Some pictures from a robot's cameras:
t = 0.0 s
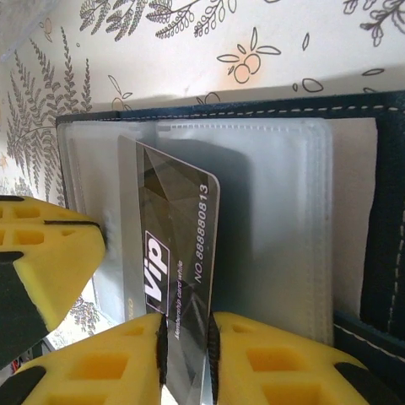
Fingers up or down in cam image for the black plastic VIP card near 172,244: up
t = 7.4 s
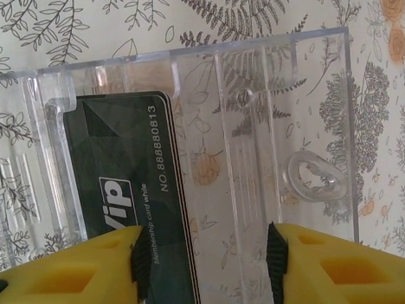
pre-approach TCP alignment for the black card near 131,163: left by 1.0 inches, up by 0.4 inches
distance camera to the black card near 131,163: 4.2 inches
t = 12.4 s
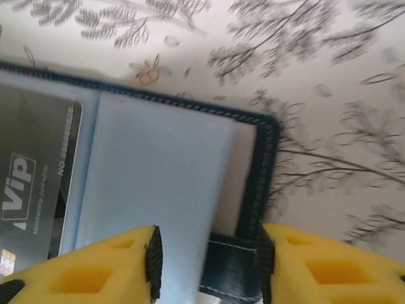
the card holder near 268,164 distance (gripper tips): 1.6 inches
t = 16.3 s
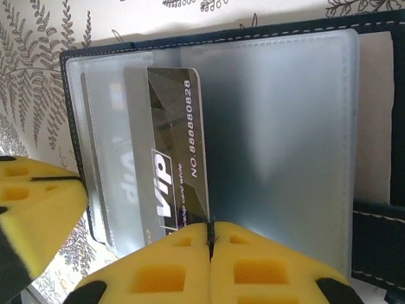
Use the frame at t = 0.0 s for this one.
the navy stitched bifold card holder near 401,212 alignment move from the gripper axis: right by 1.6 inches, up by 1.7 inches
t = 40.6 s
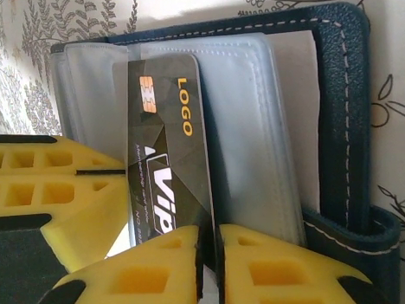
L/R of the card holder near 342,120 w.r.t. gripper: right
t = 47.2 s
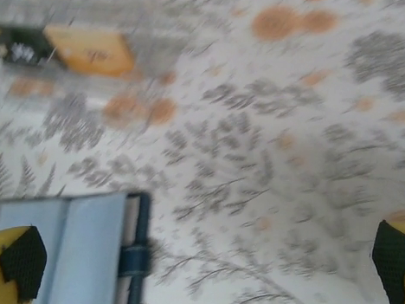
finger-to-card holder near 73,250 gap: 8.3 inches
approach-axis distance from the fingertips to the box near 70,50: 9.4 inches
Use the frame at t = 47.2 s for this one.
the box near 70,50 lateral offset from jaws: left by 4.9 inches
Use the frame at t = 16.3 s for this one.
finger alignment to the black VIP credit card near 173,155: left by 0.4 inches, up by 0.5 inches
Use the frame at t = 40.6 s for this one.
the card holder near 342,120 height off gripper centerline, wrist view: up by 1.6 inches
